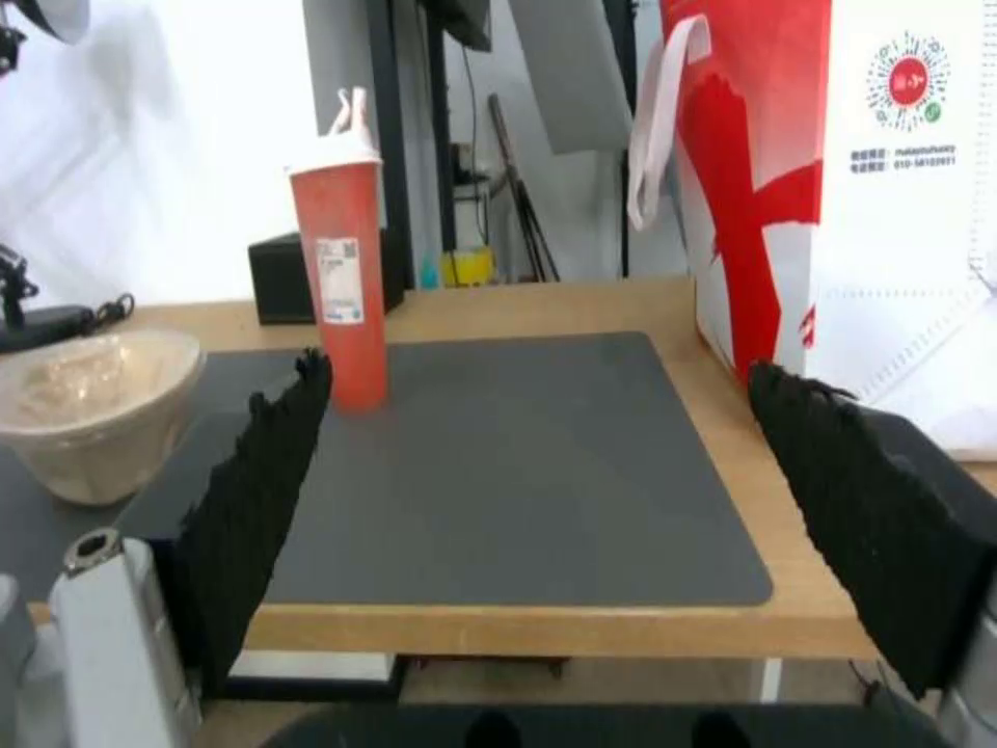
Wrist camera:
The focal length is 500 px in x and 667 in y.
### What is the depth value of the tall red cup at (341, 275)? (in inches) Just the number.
18

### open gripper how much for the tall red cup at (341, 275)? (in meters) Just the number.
0.07

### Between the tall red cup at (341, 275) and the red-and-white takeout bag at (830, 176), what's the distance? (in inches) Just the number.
15

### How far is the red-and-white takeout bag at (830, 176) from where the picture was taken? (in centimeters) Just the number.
33

